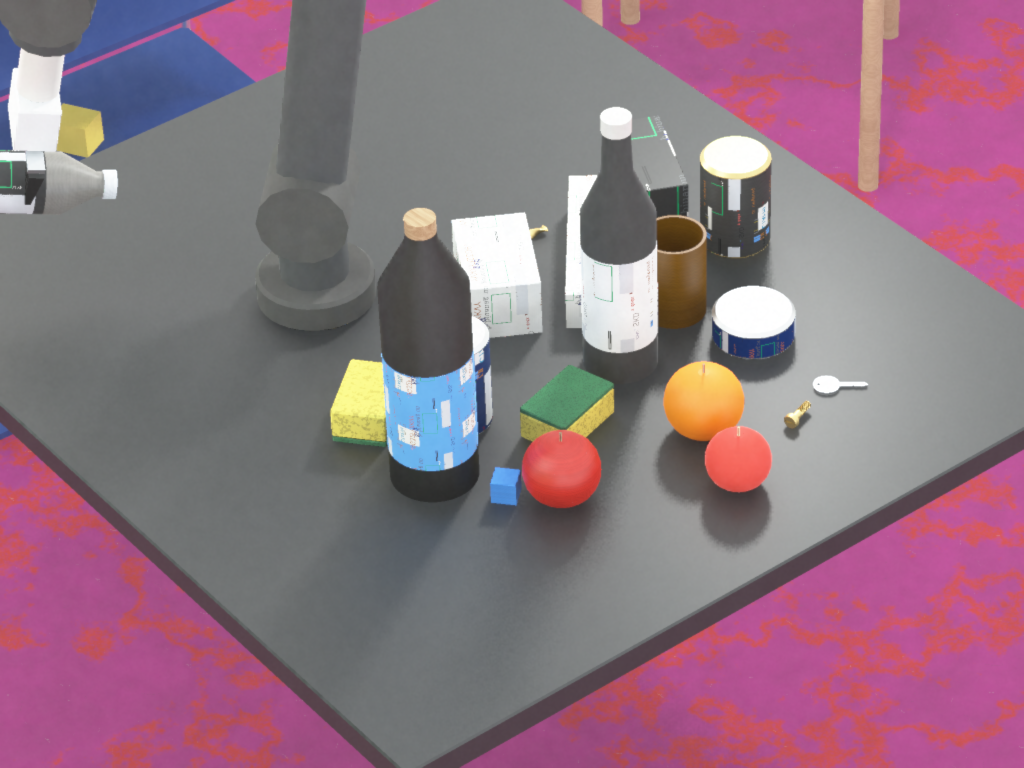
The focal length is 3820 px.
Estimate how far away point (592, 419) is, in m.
3.783
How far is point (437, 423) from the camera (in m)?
3.657
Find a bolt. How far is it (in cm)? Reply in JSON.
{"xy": [794, 417], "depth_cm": 377.9}
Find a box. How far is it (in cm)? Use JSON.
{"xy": [500, 272], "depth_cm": 389.6}
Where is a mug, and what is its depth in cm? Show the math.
Pixel: (681, 271)
Endpoints: (681, 216), (682, 327)
Apparent size = √((682 - 681)² + (327 - 216)²) = 111 px
Actual size ≈ 11.4 cm
Distance = focal length × actual size / apparent size = 3820 × 11.4 / 111 = 392.3 cm
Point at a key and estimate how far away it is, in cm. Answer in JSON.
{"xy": [833, 385], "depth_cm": 383.3}
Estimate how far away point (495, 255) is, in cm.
391.9
